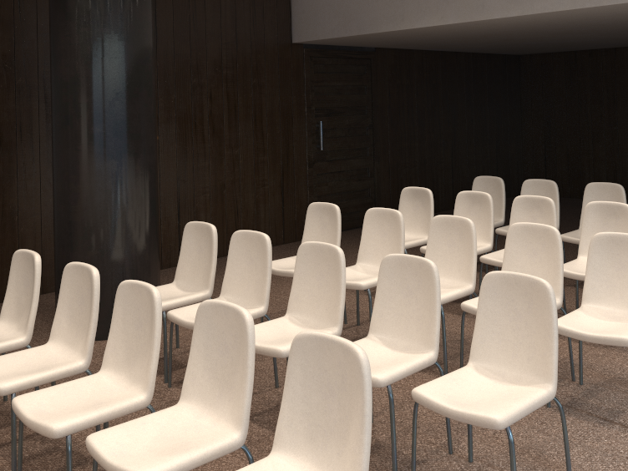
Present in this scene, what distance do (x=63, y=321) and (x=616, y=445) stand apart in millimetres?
2817

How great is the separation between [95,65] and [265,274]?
209 cm

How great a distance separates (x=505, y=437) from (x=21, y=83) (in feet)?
16.7

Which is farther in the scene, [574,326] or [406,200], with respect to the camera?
[406,200]

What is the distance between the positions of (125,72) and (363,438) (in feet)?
12.4

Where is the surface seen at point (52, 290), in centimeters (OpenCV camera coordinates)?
(-245, 49, 709)

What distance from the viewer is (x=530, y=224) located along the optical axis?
467 centimetres

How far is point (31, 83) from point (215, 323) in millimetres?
4519

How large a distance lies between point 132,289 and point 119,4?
2.71 meters

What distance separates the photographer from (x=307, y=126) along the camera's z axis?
913 cm

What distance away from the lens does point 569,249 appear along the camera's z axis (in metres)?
8.29

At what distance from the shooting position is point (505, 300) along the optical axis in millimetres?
3441

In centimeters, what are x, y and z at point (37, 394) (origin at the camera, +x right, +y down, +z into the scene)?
(-119, 66, 334)

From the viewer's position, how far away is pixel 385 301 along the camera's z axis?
393cm

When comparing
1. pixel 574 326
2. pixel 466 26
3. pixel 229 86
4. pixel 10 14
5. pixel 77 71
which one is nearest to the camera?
pixel 574 326

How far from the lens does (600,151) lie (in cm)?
1184

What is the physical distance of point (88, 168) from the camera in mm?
5405

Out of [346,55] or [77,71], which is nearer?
[77,71]

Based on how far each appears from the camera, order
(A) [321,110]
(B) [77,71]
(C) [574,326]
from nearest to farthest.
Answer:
(C) [574,326] < (B) [77,71] < (A) [321,110]

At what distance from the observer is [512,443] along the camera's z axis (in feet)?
9.78

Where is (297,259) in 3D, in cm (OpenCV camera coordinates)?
(-9, 13, 435)

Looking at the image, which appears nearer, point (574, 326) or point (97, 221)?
point (574, 326)

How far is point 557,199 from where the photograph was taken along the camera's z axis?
6.97 m
